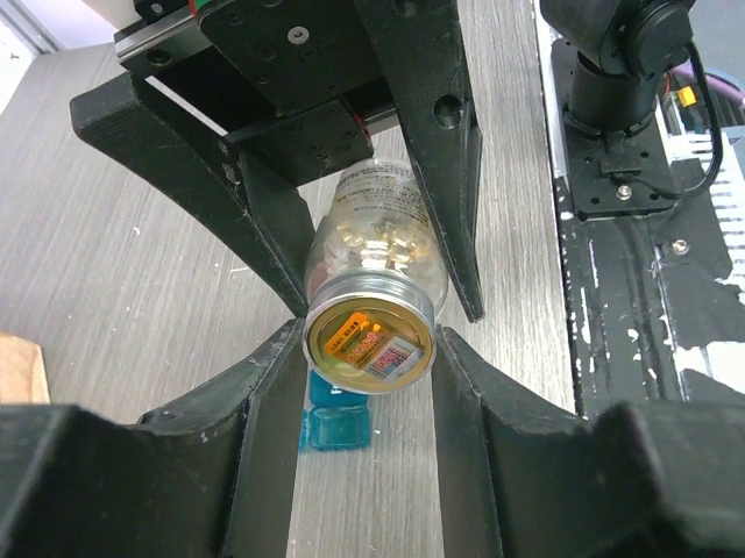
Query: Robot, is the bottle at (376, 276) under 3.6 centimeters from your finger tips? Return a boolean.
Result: true
